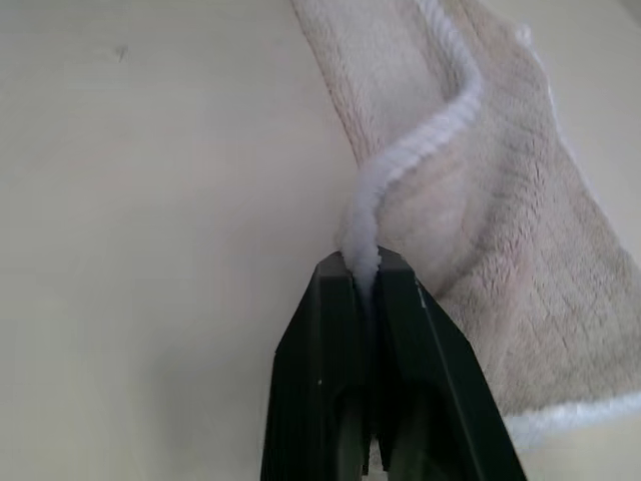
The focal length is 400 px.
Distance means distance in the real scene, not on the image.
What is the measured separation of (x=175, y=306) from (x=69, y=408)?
34 mm

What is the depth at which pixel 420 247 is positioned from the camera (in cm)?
9.8

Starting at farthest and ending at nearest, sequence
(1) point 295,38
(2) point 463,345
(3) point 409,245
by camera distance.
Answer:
(1) point 295,38 > (3) point 409,245 > (2) point 463,345

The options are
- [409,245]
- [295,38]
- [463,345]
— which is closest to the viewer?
[463,345]

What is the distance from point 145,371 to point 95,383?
1.2cm

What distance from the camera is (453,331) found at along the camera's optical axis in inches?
2.57

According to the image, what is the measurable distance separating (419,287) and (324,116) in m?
0.095

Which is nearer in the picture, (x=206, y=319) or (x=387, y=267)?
(x=387, y=267)

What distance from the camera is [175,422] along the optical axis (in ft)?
0.322

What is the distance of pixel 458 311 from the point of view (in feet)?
0.298

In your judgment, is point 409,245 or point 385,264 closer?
point 385,264

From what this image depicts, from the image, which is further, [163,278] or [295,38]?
[295,38]

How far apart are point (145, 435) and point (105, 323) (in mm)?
31

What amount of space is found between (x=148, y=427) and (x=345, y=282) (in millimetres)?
66

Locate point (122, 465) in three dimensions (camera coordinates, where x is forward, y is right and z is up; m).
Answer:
(0.093, -0.046, -0.053)

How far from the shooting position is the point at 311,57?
161 mm

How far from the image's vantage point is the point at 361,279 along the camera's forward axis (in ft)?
0.249

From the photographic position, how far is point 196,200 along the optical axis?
0.419 feet

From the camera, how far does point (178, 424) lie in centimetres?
9.8

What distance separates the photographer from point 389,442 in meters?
0.064

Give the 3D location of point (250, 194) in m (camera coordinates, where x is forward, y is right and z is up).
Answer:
(0.132, -0.022, 0.015)

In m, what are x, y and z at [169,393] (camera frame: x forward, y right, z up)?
(0.101, -0.038, -0.039)
